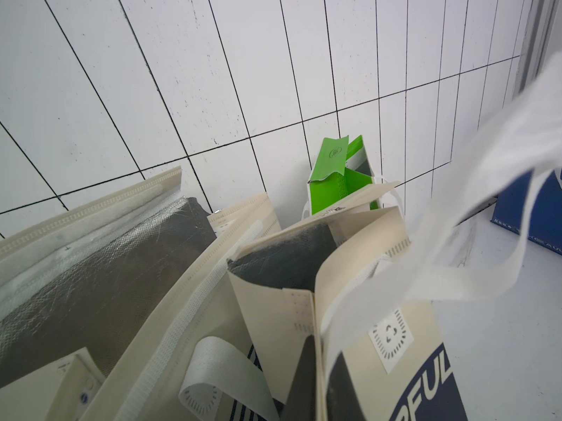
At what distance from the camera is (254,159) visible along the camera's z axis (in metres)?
0.330

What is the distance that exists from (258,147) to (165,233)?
17.3 centimetres

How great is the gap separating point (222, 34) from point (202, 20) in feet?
0.069

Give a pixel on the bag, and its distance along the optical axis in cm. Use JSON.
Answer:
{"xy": [403, 364], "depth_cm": 11.8}

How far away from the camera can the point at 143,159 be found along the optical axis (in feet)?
0.956

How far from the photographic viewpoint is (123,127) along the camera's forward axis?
0.904ft

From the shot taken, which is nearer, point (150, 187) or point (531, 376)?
point (150, 187)

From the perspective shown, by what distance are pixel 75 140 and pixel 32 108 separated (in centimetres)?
3.5

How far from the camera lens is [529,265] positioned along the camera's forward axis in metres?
0.350

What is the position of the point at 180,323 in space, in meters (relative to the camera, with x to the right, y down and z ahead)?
(-0.049, 0.053, 0.127)

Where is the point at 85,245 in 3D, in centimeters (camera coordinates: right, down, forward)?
(-12.4, 2.1, 17.2)

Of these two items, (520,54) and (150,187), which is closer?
(150,187)

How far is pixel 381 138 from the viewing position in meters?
0.386

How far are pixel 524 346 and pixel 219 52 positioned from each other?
508mm

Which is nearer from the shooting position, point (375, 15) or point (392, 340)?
point (392, 340)

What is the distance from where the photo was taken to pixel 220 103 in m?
0.294

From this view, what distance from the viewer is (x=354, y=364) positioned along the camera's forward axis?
0.329ft

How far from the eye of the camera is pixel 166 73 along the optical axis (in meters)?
0.269
